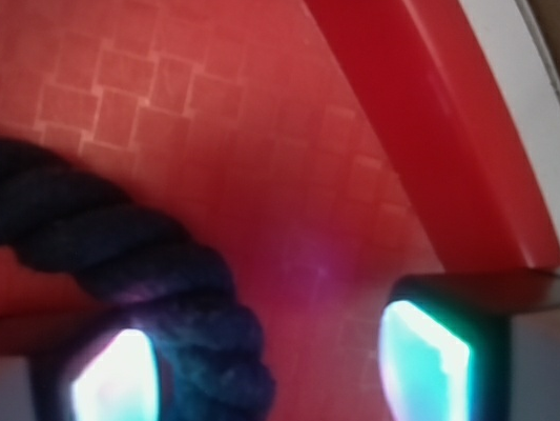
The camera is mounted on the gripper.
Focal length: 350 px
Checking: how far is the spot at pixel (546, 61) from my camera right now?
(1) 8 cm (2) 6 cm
(1)
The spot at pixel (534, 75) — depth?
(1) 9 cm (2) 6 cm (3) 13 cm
(1)
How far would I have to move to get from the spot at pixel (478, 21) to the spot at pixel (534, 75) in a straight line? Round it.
2 cm
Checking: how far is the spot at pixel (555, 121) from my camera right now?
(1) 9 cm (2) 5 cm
(1)
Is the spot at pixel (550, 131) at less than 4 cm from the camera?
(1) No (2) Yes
(1)
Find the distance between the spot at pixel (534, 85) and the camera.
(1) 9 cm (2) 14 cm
(1)
